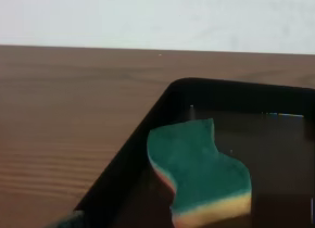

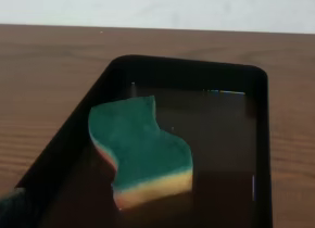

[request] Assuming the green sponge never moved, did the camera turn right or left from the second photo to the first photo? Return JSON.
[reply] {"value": "left"}
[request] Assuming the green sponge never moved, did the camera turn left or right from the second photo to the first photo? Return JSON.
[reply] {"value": "left"}
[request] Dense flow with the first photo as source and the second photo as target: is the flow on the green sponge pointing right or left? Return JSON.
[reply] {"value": "left"}
